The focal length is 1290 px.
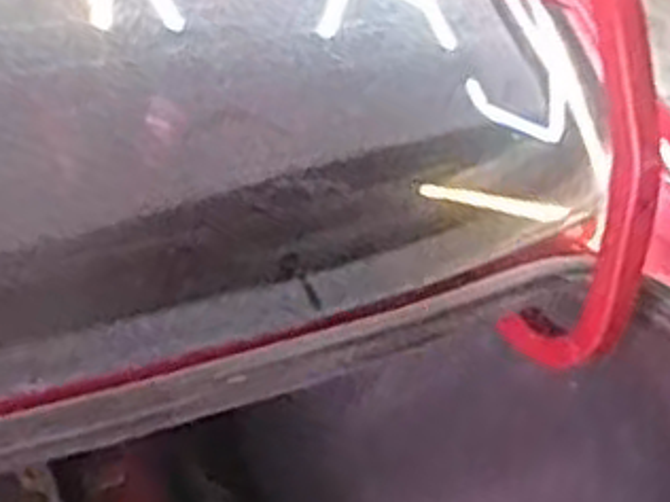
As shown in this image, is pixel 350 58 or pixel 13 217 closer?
pixel 13 217

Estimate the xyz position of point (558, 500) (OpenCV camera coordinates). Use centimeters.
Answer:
(20.0, 22.4, 114.4)

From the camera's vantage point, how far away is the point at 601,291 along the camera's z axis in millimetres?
785

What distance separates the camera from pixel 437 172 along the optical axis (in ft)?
2.775

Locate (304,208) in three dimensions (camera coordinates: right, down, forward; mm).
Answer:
(-19, -25, 778)

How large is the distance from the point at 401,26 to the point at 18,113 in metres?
0.290

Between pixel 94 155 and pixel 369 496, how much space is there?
62.5cm

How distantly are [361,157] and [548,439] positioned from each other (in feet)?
1.451

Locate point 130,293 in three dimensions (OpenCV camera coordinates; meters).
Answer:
(-0.113, 0.023, 0.710)

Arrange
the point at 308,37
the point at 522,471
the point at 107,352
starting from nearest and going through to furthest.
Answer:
the point at 107,352 < the point at 308,37 < the point at 522,471

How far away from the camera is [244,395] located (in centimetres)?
67.8

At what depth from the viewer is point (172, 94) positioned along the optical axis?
0.778 metres

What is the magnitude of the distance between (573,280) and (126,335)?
290 millimetres

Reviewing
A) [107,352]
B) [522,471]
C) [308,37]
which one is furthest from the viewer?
[522,471]

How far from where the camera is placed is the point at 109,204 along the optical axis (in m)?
0.723

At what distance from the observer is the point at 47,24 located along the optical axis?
2.505 feet

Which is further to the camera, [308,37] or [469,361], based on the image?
[469,361]

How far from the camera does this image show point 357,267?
30.33 inches

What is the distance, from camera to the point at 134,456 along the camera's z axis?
132.5 centimetres

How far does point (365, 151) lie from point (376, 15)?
0.363ft

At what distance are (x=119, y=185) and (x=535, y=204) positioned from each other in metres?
0.280

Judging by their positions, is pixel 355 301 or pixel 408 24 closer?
pixel 355 301

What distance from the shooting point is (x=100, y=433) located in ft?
2.116
